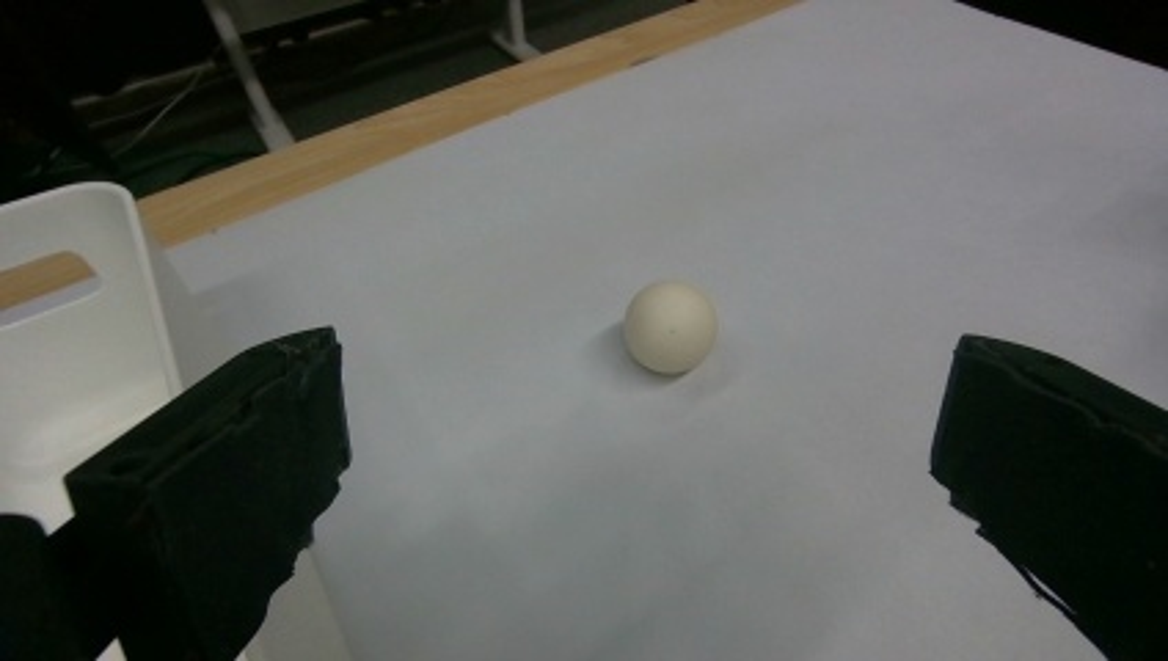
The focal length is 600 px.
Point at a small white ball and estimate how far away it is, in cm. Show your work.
Pixel: (670, 326)
Opposite edges: (625, 313), (714, 343)
Size in pixels = √((714 - 625)² + (343 - 313)²) = 94 px
True size ≈ 3.9 cm
Depth = focal length × true size / size in pixels = 600 × 3.9 / 94 = 24.9 cm
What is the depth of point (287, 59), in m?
1.858
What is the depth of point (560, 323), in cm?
28.8
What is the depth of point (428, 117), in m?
0.450
